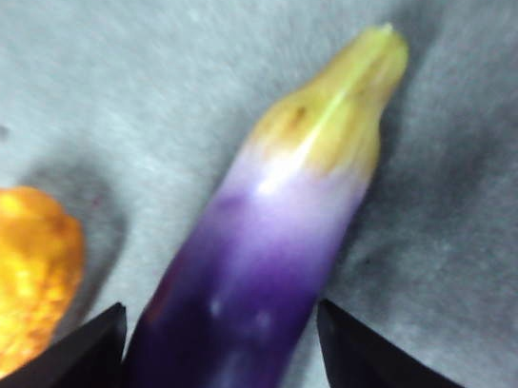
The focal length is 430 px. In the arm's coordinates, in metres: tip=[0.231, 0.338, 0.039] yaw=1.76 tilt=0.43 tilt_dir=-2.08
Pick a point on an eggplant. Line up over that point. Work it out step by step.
Eggplant: pixel (242, 310)
Spot straight below the gripper: (224, 315)
Offset right in the picture ≈ 0.011 m
Offset up in the picture ≈ 0.011 m
Picture right, in the arm's axes = (cos(yaw), sin(yaw)) = (cos(1.76), sin(1.76)) = (-0.188, 0.982)
Picture up, in the arm's axes = (-sin(yaw), cos(yaw)) = (-0.982, -0.188)
Move = offset right × picture right + offset up × picture up = 0.011 × (-0.188, 0.982) + 0.011 × (-0.982, -0.188) = (-0.013, 0.009) m
Target = tip + move = (0.231, 0.338) + (-0.013, 0.009) = (0.218, 0.347) m
Distance to move = √((-0.013)² + 0.009²) = 0.016 m
Lined up before the move (within 0.02 m)? 0.016 < 0.02, so yes
